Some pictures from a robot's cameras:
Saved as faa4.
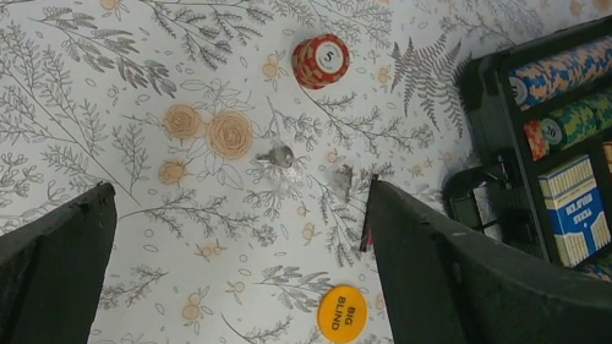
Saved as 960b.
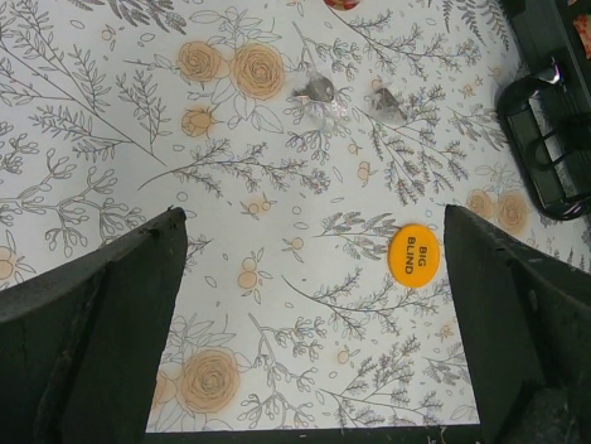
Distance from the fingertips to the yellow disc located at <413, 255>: 0.252 m.
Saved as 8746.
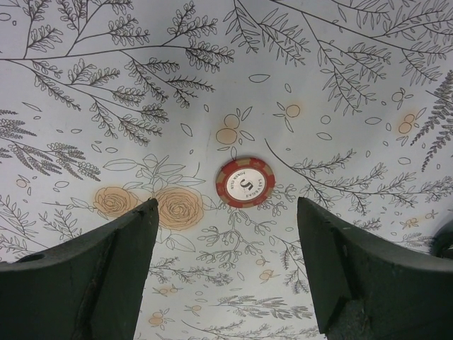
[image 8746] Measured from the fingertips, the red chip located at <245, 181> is 0.041 m away.
